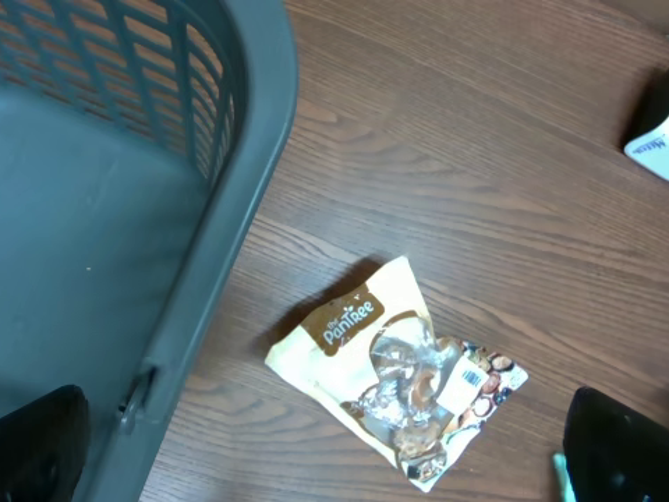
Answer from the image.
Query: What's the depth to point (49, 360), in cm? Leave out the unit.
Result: 37.9
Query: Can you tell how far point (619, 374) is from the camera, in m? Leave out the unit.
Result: 0.495
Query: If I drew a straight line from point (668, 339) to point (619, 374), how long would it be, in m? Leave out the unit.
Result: 0.073
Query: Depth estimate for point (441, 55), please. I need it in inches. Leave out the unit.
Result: 18.9
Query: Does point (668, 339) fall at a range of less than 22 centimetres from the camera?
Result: No.
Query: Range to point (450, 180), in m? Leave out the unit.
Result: 0.472
